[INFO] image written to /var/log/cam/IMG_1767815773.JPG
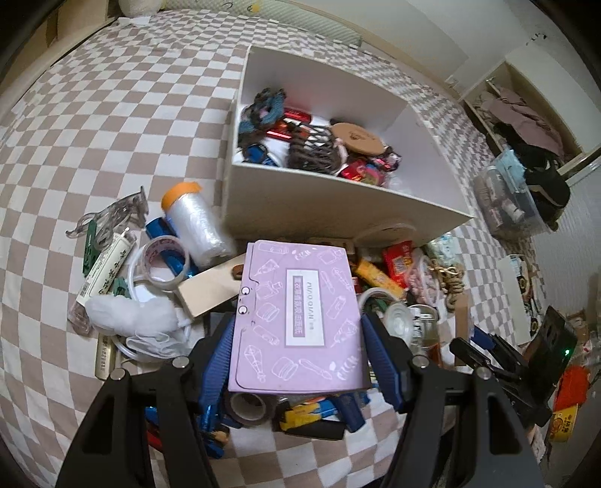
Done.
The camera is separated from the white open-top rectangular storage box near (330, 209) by 0.201 m.
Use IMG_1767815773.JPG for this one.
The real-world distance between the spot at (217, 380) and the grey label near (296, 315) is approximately 0.051 m.
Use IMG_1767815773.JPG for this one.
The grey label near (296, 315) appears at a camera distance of 0.114 m.
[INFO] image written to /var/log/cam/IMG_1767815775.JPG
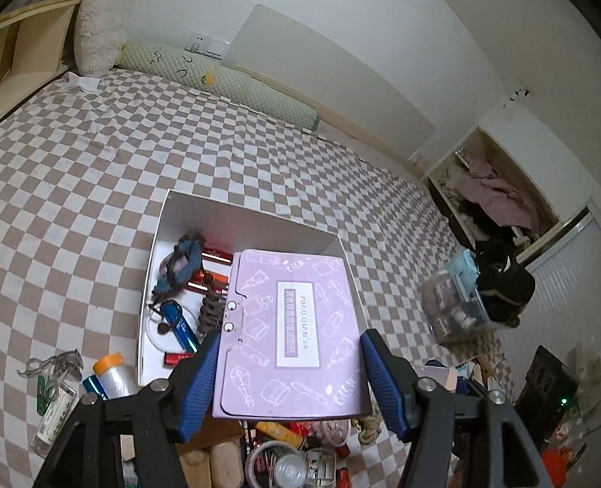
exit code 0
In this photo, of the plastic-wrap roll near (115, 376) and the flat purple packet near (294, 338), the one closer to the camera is the flat purple packet.
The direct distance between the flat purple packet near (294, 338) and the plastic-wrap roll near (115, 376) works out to 0.248 m.
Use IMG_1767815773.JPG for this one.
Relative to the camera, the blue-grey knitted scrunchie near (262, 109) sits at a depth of 0.277 m.
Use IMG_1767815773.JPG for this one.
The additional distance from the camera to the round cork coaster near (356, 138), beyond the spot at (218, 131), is 0.058 m.
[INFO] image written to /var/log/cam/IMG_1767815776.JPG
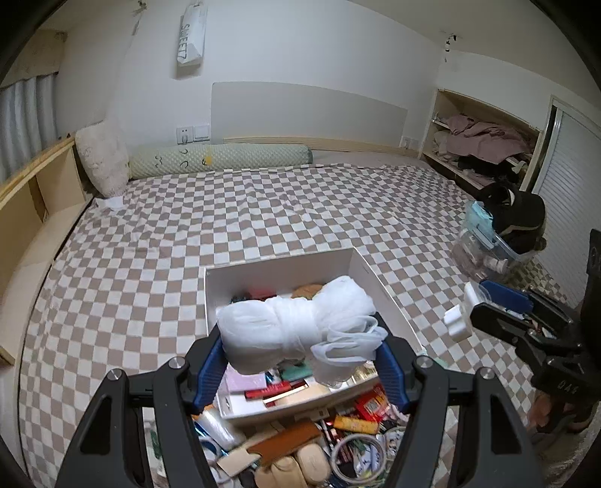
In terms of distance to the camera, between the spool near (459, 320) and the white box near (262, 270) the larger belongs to the white box.
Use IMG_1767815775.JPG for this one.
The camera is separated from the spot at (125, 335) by 0.272 m.
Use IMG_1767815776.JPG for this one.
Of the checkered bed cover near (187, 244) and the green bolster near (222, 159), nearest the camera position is the checkered bed cover.
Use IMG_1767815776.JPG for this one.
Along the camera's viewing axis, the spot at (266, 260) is 0.426 m out.
